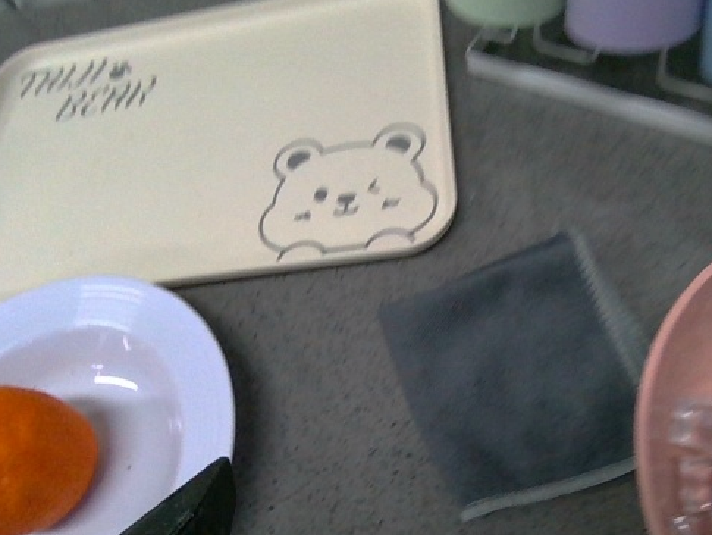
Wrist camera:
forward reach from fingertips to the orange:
125 mm
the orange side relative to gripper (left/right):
left
